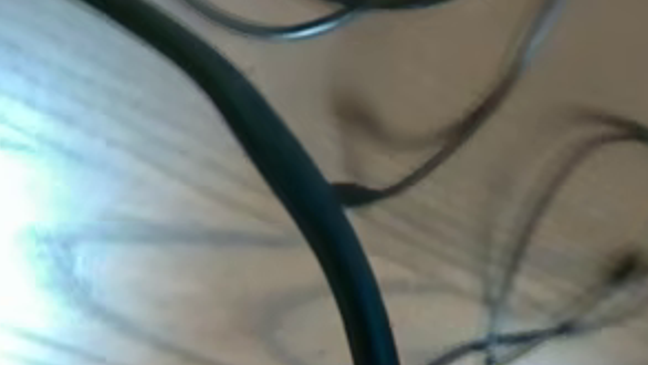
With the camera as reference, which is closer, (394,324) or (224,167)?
(224,167)

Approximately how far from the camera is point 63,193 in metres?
0.275

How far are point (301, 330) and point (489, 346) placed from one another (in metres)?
0.113

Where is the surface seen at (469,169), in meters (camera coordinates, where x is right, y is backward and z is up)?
(0.068, -0.327, 0.006)

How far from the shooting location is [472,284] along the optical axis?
1.190ft

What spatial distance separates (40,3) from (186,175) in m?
0.082

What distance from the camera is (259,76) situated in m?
0.275

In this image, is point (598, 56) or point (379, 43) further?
point (598, 56)

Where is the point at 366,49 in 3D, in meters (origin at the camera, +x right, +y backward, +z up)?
(0.017, -0.282, 0.052)

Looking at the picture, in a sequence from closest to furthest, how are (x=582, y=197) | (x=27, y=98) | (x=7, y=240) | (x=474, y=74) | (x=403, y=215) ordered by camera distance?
(x=27, y=98)
(x=7, y=240)
(x=474, y=74)
(x=403, y=215)
(x=582, y=197)

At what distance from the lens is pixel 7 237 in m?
0.278

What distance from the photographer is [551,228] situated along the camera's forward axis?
361mm

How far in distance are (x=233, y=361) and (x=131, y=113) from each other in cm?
13.2

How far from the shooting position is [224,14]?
0.260 meters

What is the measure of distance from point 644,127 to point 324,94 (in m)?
0.172

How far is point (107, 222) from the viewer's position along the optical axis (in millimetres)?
286

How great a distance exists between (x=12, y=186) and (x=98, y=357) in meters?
0.088

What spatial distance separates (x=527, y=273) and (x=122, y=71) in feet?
0.742

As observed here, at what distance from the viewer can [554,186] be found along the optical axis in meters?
0.348

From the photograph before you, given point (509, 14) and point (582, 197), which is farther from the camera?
point (582, 197)

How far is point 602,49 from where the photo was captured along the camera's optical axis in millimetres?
316

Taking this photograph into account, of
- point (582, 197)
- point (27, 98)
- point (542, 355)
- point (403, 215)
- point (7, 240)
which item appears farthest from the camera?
point (542, 355)

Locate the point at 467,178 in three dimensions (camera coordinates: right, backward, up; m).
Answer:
(0.067, -0.328, 0.002)
